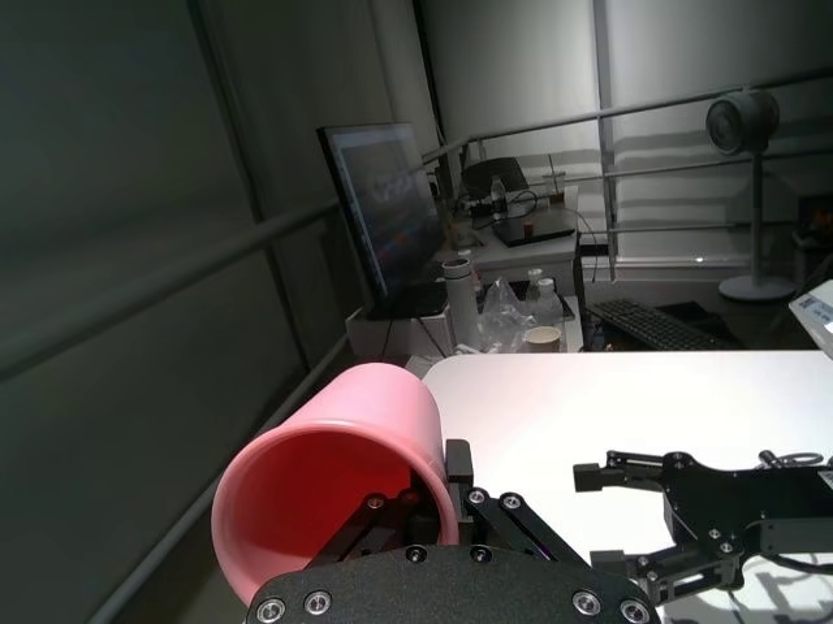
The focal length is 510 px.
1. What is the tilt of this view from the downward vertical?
71°
